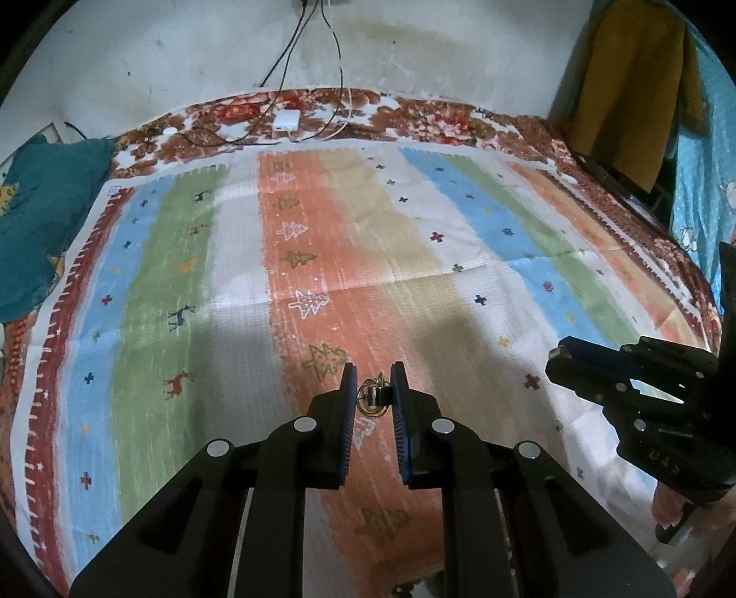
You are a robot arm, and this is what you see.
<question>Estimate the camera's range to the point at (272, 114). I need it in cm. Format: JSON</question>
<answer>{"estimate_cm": 63.5}</answer>
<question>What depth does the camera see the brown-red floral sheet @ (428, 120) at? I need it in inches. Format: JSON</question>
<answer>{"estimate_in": 28.8}</answer>
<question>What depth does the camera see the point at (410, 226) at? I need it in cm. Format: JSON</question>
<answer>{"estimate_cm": 39.9}</answer>
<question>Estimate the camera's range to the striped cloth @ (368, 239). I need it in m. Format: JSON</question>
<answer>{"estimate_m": 0.368}</answer>
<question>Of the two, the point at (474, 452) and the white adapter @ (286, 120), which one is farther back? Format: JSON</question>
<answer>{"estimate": "white adapter @ (286, 120)"}</answer>
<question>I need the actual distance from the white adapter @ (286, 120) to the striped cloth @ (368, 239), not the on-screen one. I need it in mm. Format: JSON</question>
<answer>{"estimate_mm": 535}</answer>
